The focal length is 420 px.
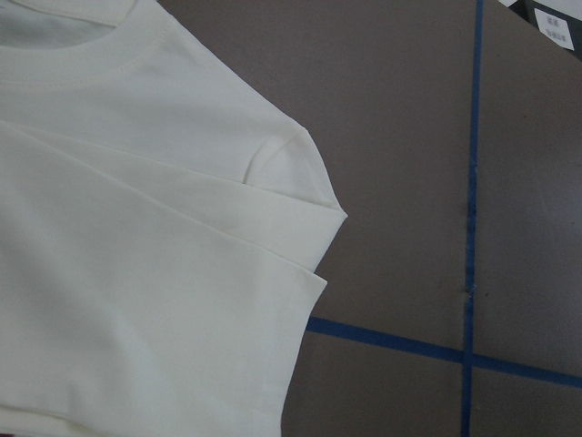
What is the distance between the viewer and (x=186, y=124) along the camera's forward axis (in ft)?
0.895

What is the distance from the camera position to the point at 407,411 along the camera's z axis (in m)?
0.299

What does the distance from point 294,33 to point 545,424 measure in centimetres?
37.6

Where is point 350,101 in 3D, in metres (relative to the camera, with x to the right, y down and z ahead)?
(0.047, -0.095, 0.336)

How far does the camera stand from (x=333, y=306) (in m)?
0.292

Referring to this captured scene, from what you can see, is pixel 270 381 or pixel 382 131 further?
pixel 382 131

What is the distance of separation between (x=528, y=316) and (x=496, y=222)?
0.086m

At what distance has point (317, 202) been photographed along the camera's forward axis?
302 millimetres

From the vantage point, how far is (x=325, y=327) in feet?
0.937

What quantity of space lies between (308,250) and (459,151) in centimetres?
18.1

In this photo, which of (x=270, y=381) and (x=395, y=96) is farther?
(x=395, y=96)

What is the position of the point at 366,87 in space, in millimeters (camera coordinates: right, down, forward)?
(61, -109, 346)

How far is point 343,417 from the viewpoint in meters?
0.277

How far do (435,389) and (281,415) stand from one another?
12.4cm

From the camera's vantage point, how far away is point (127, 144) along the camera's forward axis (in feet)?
0.836

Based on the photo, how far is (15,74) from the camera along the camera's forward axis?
0.785 feet

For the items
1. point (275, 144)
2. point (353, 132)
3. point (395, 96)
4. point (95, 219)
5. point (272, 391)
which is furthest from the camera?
point (395, 96)

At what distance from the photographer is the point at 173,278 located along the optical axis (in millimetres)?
248

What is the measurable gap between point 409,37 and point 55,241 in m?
0.330

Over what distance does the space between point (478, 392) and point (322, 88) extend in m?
0.265

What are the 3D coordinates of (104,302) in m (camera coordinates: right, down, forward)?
(-0.101, 0.044, 0.227)

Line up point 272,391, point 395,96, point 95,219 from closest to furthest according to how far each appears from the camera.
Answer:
1. point 95,219
2. point 272,391
3. point 395,96
